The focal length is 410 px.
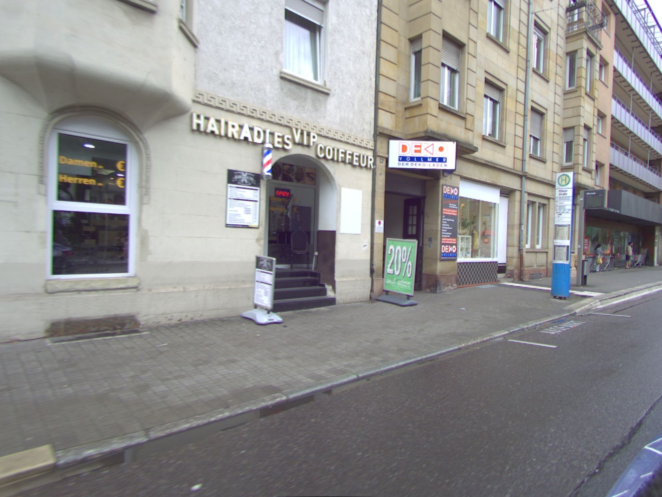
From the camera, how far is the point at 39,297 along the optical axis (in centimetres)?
549

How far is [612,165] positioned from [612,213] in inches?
108

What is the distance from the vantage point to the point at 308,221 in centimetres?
1147

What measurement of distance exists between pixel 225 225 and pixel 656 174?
116 ft

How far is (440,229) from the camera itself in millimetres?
12032

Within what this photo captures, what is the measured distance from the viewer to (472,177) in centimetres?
1330

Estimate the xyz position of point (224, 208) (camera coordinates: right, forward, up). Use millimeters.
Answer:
(-1899, 7337, 698)

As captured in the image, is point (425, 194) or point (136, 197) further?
point (425, 194)

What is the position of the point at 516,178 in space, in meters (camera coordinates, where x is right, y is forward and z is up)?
(6.85, 15.21, 2.49)

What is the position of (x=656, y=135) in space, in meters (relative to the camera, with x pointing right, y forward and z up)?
(24.09, 30.45, 8.01)

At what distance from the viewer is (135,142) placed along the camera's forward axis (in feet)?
21.1

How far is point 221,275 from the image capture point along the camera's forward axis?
24.1 ft

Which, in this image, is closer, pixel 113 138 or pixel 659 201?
pixel 113 138

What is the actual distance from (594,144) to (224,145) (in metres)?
18.6

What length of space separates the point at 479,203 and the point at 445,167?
5688 mm

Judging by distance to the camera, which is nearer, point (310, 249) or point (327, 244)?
point (327, 244)

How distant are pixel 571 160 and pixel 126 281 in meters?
18.9

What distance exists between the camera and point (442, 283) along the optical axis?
477 inches

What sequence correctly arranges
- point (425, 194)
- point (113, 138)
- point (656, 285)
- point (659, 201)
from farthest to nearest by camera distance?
1. point (659, 201)
2. point (656, 285)
3. point (425, 194)
4. point (113, 138)

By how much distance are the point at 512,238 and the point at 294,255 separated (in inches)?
345

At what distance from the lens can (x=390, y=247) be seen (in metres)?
10.2

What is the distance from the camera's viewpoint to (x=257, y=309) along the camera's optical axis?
294 inches

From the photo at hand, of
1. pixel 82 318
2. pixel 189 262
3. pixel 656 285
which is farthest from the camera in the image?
pixel 656 285
